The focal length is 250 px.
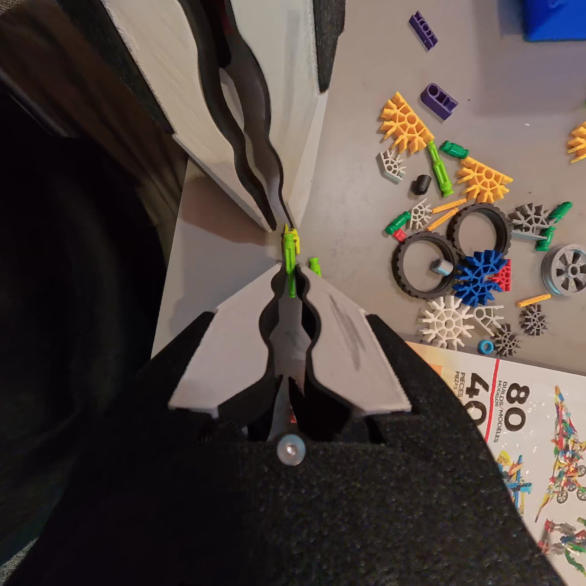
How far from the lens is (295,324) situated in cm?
15.5

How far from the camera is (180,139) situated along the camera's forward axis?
4.04 inches

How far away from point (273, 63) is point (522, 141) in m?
0.194

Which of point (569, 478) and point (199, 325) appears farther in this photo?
point (569, 478)

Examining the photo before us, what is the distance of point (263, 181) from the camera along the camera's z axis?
0.151 m

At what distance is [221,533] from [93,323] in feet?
0.459

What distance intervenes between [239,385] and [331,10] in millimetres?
114

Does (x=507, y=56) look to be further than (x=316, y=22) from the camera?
Yes

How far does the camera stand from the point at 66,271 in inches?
5.13

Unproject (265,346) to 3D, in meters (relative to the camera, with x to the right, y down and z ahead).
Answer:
(-0.009, 0.018, 0.081)

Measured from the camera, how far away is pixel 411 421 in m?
0.061

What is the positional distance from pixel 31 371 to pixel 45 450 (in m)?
0.043

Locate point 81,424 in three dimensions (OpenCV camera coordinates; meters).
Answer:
(-0.115, 0.072, 0.133)

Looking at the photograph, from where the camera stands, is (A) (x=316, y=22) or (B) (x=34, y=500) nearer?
(A) (x=316, y=22)

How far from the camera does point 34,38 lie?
8.03 inches

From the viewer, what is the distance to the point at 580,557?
0.182m

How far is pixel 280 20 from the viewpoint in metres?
0.076

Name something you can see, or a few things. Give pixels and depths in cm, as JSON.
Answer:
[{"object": "printed booklet", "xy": [520, 444], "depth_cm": 16.7}, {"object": "lime green rod", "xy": [290, 253], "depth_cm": 14.4}, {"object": "white snowflake connector", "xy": [445, 323], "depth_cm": 16.9}, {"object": "grey table", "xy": [349, 79], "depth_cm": 15.7}, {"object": "blue connector", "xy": [475, 277], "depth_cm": 15.9}]
